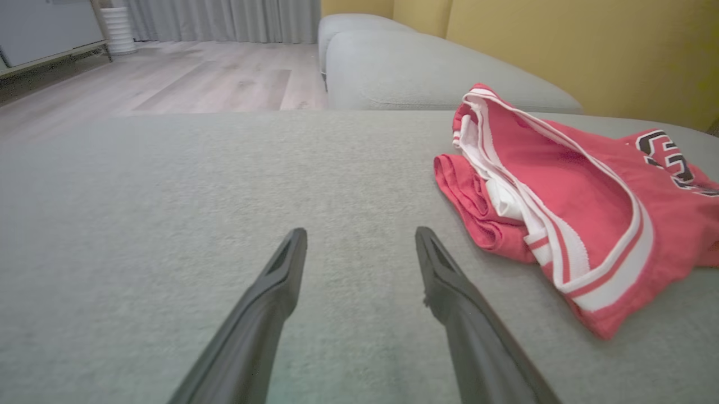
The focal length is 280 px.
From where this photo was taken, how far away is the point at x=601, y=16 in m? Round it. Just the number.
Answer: 0.61
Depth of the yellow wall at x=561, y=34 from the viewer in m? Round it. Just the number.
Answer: 0.72
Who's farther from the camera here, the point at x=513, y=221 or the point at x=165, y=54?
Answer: point at x=165, y=54
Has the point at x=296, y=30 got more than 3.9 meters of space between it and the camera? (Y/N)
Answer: N
